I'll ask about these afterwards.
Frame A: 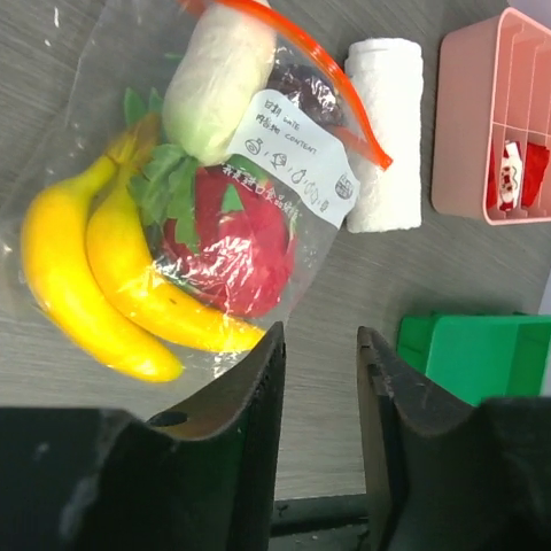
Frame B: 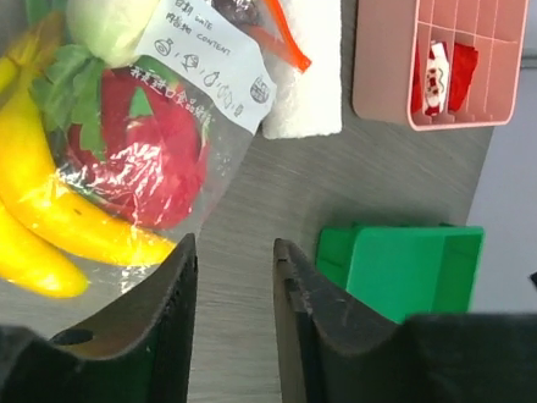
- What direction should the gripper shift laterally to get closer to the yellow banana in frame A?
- Left
